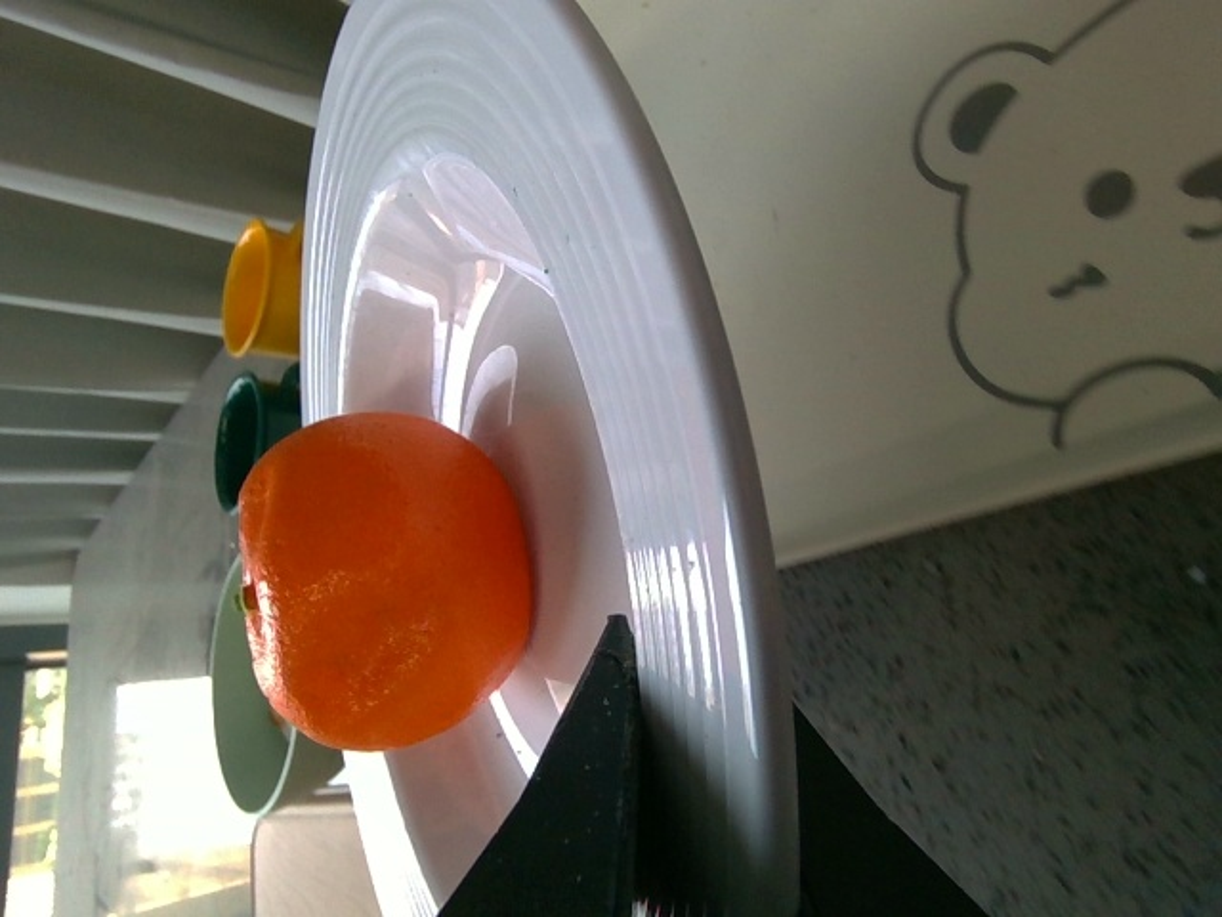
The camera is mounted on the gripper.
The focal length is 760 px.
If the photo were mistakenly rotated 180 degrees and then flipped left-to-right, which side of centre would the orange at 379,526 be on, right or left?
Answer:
Left
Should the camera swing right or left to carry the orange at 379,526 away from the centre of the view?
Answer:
Right
